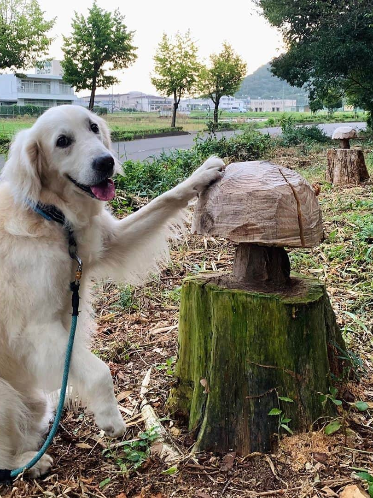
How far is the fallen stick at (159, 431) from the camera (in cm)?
258.4
